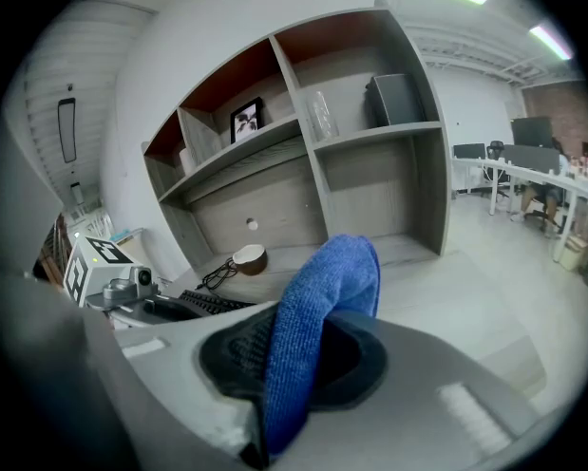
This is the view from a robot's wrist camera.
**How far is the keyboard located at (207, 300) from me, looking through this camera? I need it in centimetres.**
32cm

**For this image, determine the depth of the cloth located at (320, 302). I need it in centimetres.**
7cm

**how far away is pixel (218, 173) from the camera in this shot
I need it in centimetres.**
44cm

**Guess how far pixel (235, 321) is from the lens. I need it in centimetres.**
7cm

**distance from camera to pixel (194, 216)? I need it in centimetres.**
61cm

